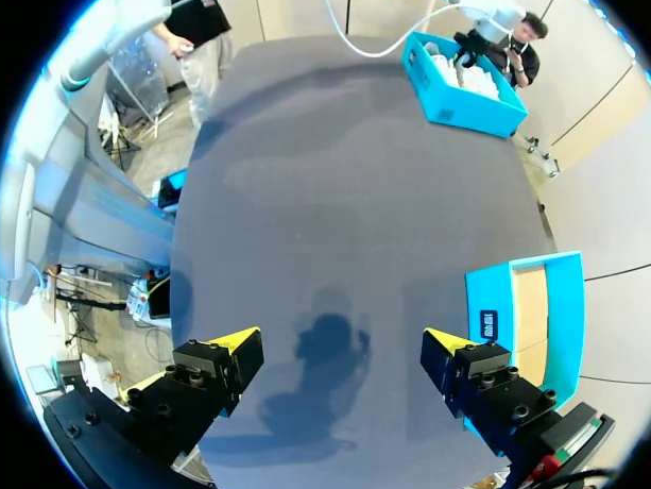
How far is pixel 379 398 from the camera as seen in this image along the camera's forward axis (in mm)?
348

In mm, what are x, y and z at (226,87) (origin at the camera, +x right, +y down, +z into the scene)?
(-345, -528, 565)

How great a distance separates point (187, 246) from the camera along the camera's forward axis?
1.426ft

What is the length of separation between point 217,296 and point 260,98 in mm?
544

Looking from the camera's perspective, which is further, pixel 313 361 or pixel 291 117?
pixel 291 117

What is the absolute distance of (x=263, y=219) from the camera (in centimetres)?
44.1

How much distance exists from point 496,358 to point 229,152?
59.3 centimetres

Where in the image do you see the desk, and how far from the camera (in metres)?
[340, 170], 0.461 metres

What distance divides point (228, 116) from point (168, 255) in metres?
0.61

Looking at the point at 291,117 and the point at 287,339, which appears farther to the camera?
the point at 291,117

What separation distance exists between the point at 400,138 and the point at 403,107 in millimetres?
127

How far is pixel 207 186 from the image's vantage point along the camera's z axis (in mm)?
468

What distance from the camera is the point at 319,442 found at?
325 mm

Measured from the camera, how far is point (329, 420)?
340 mm

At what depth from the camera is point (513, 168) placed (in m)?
0.46

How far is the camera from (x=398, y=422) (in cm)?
33.0

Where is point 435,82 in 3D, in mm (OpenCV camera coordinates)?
(266, -413, 401)

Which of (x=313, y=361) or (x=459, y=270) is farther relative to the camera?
(x=459, y=270)
